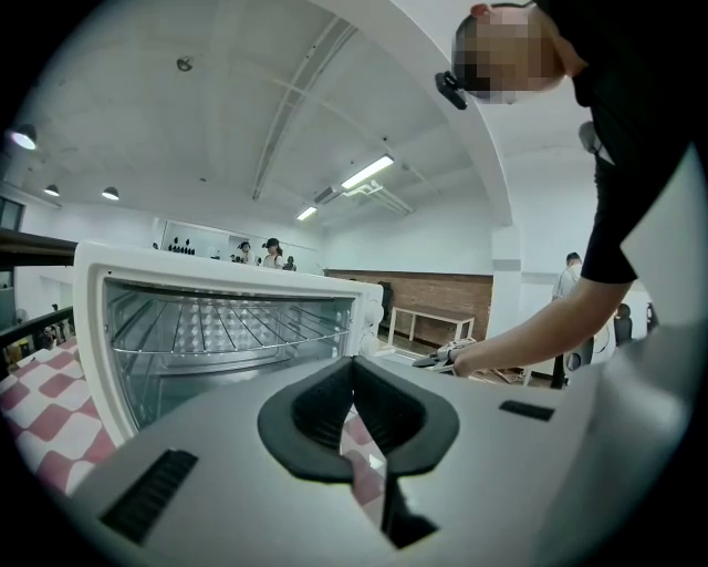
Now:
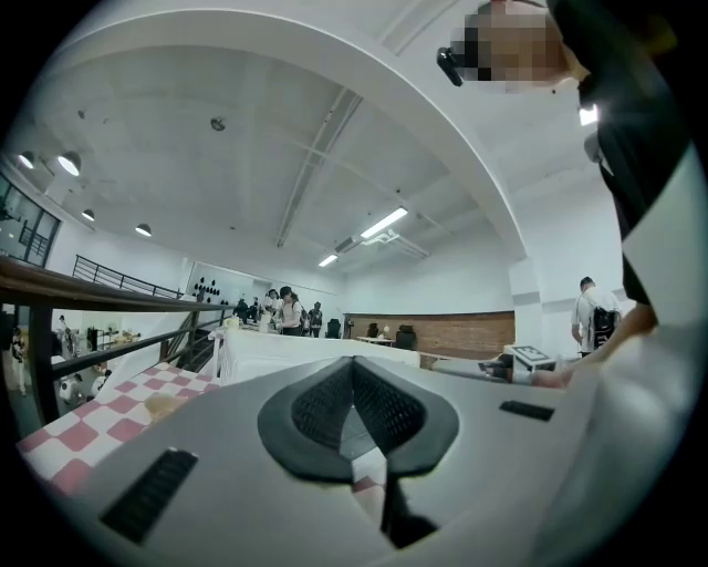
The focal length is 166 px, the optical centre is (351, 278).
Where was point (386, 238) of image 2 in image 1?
[369, 190]
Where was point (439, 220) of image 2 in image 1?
[427, 176]
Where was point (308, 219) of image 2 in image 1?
[285, 167]
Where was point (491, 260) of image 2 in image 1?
[476, 223]
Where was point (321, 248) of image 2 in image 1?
[299, 200]
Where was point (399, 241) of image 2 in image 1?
[382, 194]
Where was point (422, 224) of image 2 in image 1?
[407, 177]
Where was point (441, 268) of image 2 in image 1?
[424, 226]
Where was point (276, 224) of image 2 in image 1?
[250, 173]
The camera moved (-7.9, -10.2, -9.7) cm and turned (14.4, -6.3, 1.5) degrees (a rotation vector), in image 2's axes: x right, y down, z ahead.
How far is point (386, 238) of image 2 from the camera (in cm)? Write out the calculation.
In image 1: (369, 190)
Lens distortion: small
Without the rotation = (369, 190) rotated by (-14.4, 6.3, -1.5) degrees = (384, 237)
Parallax in x = 384 − 386 = -2 px, too small to triangulate
Depth by eye ≈ 326.4 cm
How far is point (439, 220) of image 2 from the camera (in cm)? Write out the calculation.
In image 1: (427, 176)
Lens distortion: too large to triangulate
Depth by eye ≈ 311.8 cm
